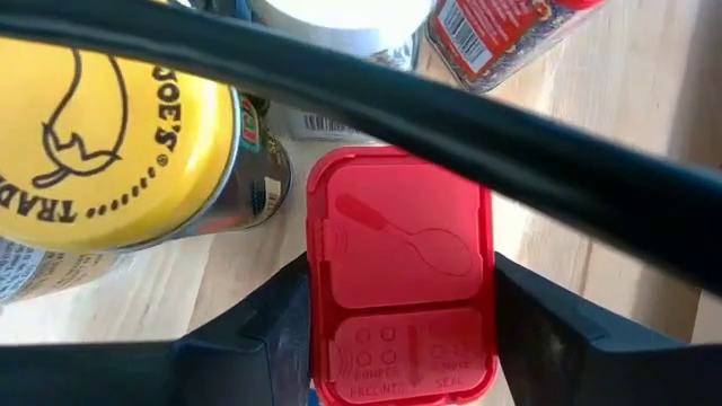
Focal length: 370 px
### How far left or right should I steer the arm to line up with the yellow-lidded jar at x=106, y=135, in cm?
5.1 cm left.

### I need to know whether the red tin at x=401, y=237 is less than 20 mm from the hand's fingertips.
No.

